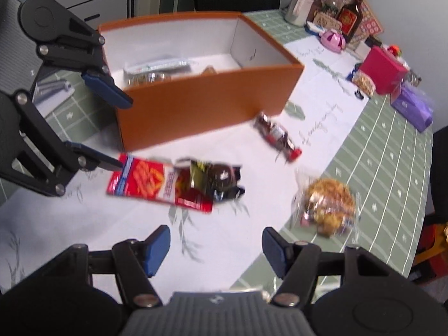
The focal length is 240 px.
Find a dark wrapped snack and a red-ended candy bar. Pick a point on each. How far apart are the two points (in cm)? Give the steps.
Dark wrapped snack: at (217, 179), depth: about 31.1 cm
Red-ended candy bar: at (278, 136), depth: about 37.5 cm
Offset in the image plane: about 11.9 cm
Depth offset = 37.5 - 31.1 = 6.4 cm
Distance = sqrt(offset in the image plane^2 + depth offset^2) = sqrt(11.9^2 + 6.4^2) = 13.5 cm
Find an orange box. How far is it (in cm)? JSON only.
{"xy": [207, 99], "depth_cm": 31.9}
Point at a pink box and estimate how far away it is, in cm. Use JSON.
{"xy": [383, 69], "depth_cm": 55.8}
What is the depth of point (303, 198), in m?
0.336
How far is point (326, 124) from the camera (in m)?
0.459
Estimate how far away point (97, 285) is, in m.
0.234
